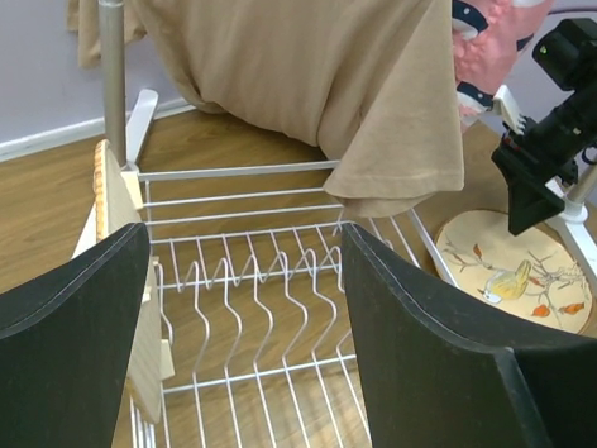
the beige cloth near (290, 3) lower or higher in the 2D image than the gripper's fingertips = higher
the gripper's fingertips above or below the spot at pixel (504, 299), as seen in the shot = above
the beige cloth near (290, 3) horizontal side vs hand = right
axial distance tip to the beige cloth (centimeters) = 35.2
